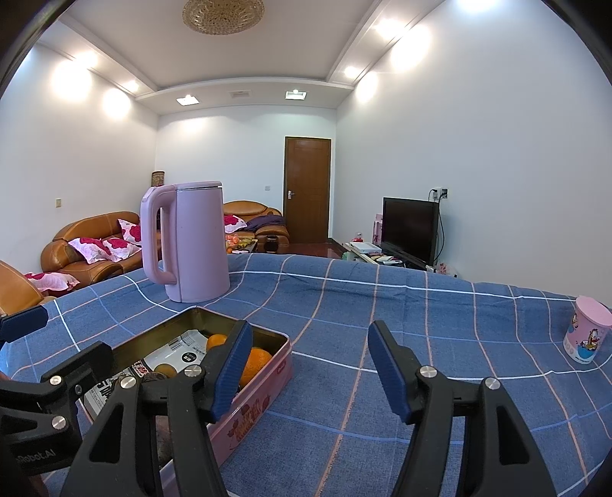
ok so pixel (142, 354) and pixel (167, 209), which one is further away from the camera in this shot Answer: pixel (167, 209)
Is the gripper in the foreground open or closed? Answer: The gripper is open, with its two fingers spread apart.
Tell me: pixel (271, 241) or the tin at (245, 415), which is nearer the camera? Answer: the tin at (245, 415)
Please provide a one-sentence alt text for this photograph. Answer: A robotic gripper extends over a table with a blue checked cloth in a white-walled living room with brown sofas and a television.
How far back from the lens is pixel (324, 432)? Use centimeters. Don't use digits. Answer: sixteen centimetres
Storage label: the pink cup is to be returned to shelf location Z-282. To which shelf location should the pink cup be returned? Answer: Shelf location Z-282
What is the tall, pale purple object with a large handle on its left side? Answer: It appears to be an electric kettle or jug.
